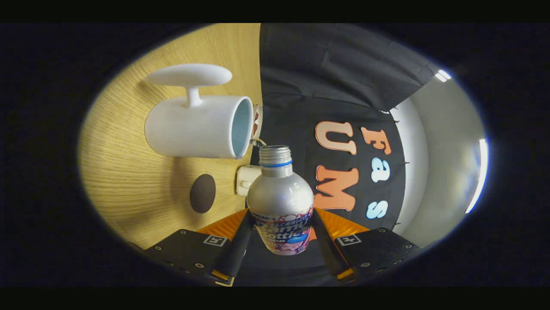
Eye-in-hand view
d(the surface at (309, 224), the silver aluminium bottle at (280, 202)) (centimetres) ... 5.0
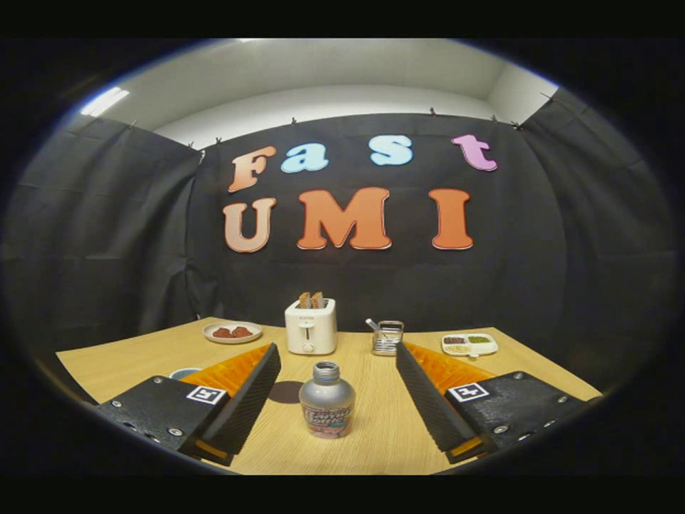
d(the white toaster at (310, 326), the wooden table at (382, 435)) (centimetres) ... 35.3
